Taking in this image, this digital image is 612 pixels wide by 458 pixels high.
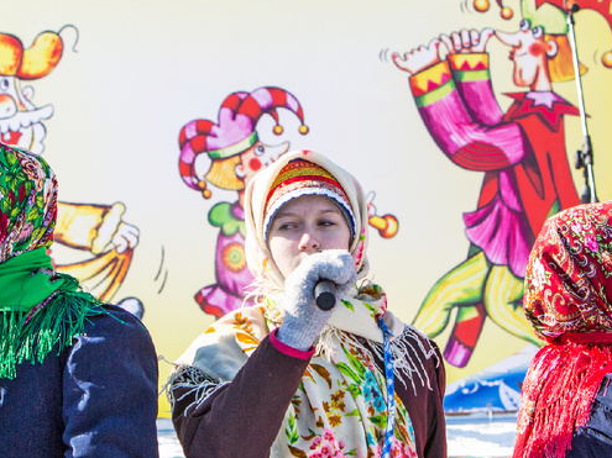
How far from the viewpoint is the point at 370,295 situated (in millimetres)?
4694

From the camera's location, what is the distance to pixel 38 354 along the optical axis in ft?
13.6

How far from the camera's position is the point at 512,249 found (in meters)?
10.8

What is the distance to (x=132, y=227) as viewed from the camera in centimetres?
1113

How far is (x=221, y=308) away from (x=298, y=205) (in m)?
6.73

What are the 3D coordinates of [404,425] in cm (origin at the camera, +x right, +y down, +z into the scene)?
(17, 34, 446)

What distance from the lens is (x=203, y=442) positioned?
13.2ft

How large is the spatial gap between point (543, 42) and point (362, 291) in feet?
20.5

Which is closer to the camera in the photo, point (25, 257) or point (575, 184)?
point (25, 257)

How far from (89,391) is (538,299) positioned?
0.90 metres

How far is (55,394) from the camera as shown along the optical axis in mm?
4139

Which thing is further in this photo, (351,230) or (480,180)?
(480,180)

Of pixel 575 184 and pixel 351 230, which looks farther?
pixel 575 184

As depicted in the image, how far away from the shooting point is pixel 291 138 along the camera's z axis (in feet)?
36.3

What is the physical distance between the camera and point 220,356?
14.2 ft

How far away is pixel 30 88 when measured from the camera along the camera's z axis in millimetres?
11171

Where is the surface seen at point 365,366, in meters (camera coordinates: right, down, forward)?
(0.10, 0.24, 4.50)

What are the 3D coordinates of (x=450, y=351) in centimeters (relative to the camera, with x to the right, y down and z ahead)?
(61, 52, 1092)

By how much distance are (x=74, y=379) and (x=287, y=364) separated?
1.18ft

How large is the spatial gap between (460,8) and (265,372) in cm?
703

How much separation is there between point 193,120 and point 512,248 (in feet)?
4.88
